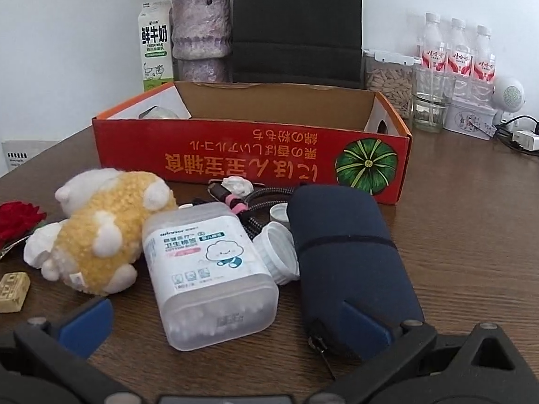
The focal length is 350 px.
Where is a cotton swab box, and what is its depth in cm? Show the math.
Pixel: (211, 273)
Edge pixels: (153, 287), (261, 259)
Span in pixels = √((261 − 153)² + (287 − 259)²) = 112 px
Actual span ≈ 6.2 cm
Depth = focal length × actual span ÷ span in pixels = 350 × 6.2 ÷ 112 = 19.4 cm
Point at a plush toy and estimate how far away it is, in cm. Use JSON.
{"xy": [104, 235], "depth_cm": 21.2}
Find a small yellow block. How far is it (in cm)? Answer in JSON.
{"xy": [10, 292], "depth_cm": 21.2}
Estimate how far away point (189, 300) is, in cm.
17.1
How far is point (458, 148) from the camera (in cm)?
47.4
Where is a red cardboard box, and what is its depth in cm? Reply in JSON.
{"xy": [253, 161], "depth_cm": 33.5}
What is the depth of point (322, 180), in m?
0.326
